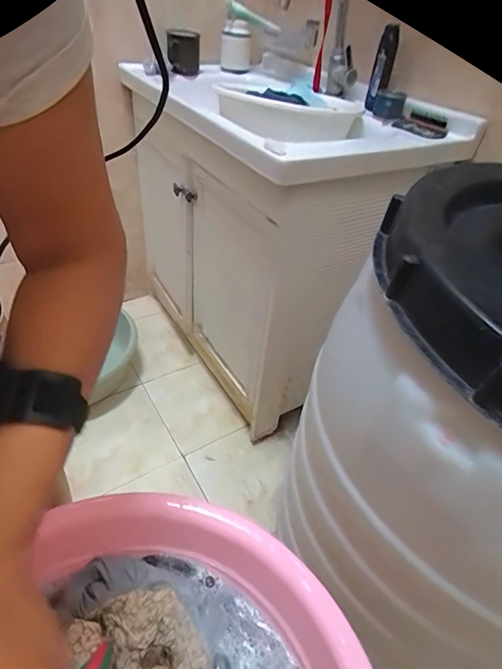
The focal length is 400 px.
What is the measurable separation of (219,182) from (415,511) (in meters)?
0.695

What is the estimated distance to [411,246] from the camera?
392mm

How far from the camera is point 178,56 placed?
1024 millimetres

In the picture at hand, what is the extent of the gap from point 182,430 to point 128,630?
79.5 centimetres

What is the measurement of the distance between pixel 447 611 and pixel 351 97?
92.8 cm

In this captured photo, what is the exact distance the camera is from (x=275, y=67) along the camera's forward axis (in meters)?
1.100

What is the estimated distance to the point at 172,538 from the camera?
1.454 ft

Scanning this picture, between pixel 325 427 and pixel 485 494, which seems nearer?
pixel 485 494

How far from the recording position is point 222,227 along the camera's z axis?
89.9 centimetres

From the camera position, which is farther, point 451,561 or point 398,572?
point 398,572

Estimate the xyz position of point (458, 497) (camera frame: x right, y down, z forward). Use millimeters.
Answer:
(190, 149, 369)

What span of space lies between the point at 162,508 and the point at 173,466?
0.679 m

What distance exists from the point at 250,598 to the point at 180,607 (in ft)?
0.258

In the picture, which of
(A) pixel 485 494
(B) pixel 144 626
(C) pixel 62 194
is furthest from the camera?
(B) pixel 144 626

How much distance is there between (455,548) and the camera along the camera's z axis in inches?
15.53

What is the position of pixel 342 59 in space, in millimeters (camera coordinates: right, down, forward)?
(195, -586, 861)

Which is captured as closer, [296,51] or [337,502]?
[337,502]

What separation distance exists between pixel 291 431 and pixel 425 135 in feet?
2.694

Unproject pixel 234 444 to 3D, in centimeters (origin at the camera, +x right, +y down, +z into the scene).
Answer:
(-4.6, 31.6, 115.7)

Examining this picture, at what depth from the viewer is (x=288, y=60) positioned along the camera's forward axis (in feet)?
3.458

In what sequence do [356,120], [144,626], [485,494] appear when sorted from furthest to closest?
[356,120] > [144,626] > [485,494]

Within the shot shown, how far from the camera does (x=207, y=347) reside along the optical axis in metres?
1.218

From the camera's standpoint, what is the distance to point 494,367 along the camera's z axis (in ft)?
1.010
